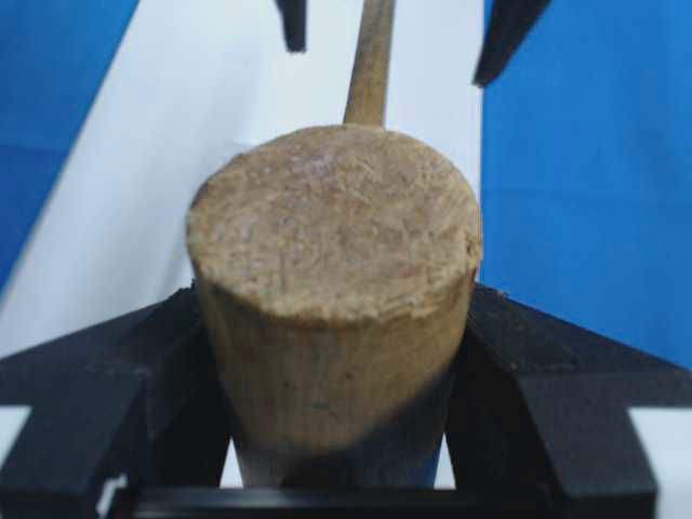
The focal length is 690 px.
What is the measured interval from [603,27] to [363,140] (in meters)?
0.410

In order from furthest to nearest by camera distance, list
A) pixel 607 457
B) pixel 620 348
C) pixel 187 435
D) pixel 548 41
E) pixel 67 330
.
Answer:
pixel 548 41, pixel 67 330, pixel 187 435, pixel 620 348, pixel 607 457

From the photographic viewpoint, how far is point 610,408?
0.090 m

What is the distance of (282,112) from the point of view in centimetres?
40.4

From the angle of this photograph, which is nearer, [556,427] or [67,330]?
[556,427]

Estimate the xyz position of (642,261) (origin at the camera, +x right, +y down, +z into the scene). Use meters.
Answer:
(0.158, -0.001, 0.366)

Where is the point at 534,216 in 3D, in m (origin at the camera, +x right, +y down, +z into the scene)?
(0.105, -0.025, 0.379)

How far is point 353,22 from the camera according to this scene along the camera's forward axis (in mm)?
442

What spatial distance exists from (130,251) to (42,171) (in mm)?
84

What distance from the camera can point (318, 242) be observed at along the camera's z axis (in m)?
0.086

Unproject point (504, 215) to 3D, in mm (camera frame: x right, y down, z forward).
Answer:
(89, -25, 379)

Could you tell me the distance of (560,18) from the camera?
17.95 inches

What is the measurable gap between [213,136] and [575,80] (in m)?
0.225

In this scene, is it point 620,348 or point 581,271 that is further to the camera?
point 581,271

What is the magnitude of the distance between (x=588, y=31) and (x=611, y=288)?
190 millimetres

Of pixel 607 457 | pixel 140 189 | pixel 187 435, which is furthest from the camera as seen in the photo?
pixel 140 189

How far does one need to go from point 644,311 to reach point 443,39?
0.205 metres

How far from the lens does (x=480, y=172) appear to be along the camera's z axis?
0.394 metres

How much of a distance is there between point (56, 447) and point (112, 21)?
409 mm

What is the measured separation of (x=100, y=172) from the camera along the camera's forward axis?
0.383 meters

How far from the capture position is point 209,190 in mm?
94

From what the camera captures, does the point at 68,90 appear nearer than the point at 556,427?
No

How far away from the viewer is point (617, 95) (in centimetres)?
42.5
